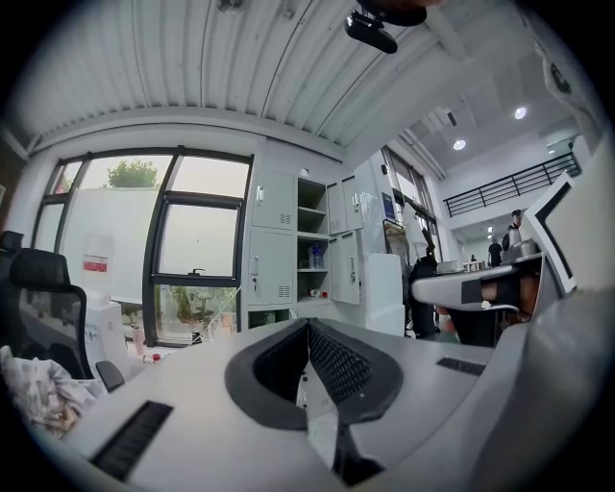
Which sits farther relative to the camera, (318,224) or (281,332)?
(318,224)

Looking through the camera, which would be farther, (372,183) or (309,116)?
(372,183)

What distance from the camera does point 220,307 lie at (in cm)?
128.5

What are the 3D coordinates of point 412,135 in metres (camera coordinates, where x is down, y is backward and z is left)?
(-3.575, -3.322, -3.384)

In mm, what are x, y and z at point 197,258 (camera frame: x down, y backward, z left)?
(100, -1234, 1072)

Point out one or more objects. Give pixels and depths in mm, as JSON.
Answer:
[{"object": "open door", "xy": [344, 255], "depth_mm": 885}, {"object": "bottle", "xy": [317, 256], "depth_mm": 1077}]

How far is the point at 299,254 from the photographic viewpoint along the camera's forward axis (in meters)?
1.33

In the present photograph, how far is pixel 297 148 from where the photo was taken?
166.2 cm

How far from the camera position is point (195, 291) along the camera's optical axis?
1196 mm

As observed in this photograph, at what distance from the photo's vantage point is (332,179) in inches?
71.37

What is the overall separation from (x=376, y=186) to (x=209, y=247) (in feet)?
8.25

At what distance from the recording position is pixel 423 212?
3.76 metres

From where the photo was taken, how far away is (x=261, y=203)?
86.5cm

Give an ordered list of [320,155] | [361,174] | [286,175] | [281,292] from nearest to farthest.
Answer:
[281,292], [286,175], [320,155], [361,174]

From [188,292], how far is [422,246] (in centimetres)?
256.4

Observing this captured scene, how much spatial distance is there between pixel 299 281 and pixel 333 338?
125.1 centimetres

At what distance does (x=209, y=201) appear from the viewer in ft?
4.37

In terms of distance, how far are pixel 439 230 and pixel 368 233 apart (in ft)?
15.79
